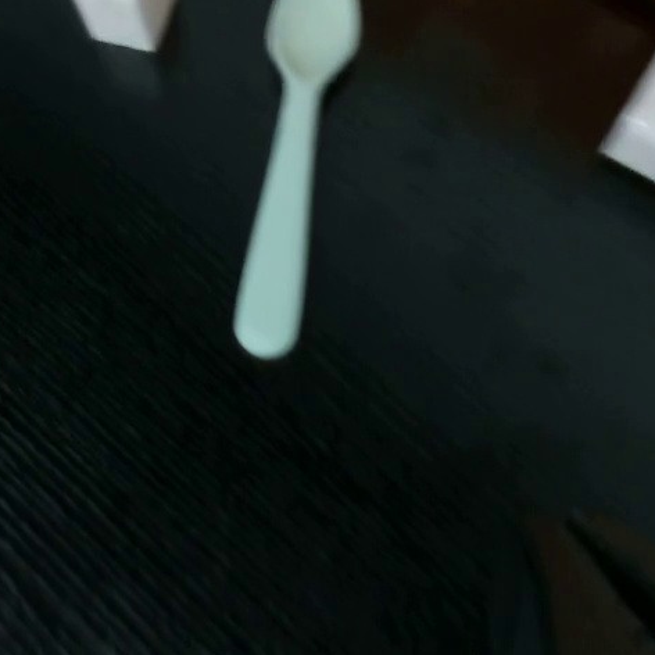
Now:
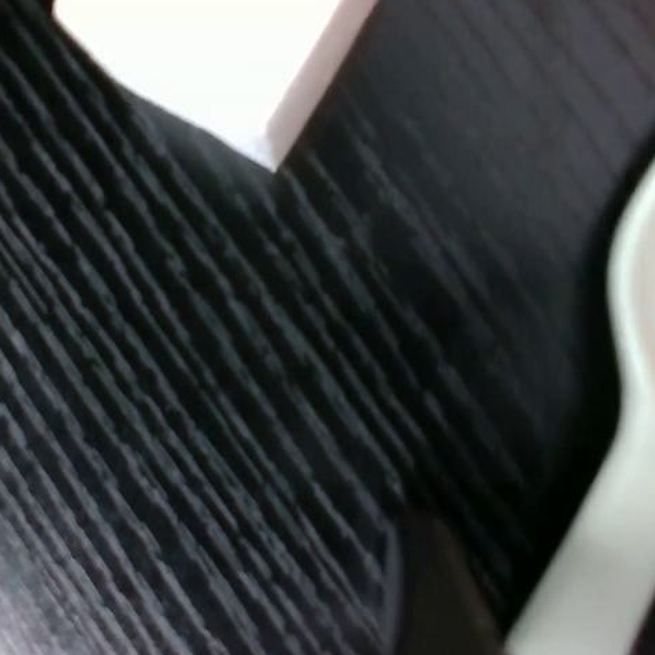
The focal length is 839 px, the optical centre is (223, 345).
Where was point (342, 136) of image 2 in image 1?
[174, 43]
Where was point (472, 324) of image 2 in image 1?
[232, 91]
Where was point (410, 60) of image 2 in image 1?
[191, 16]
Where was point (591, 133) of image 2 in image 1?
[257, 24]
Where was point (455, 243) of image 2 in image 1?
[220, 67]
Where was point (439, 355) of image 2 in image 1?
[223, 104]
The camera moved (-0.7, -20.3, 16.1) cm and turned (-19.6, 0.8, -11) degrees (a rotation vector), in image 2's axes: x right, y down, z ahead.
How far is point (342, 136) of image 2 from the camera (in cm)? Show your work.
Same point in image 1: (174, 43)
Lens distortion: small
With the camera's turn undone = (174, 43) rotated by (19.6, -0.8, 11) degrees = (253, -349)
Parallax in y = -349 - 136 = -485 px
Pixels from centre = -349 - 345 = -694 px
Depth = (focal length × move down - pixels from centre × move ahead) / parallax = (839 × (-20.3) - (-694) × 16.1) / (-485) = (-17031.7 - (-11173.4)) / (-485) = -5858.3 / (-485) = 12.1 cm
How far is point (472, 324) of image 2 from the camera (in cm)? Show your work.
Same point in image 1: (232, 91)
Lens distortion: small
With the camera's turn undone = (232, 91) rotated by (19.6, -0.8, 11) degrees = (309, -265)
Parallax in y = -265 - 324 = -589 px
Pixels from centre = -265 - 345 = -610 px
Depth = (focal length × move down - pixels from centre × move ahead) / parallax = (839 × (-20.3) - (-610) × 16.1) / (-589) = (-17031.7 - (-9821)) / (-589) = -7210.7 / (-589) = 12.2 cm
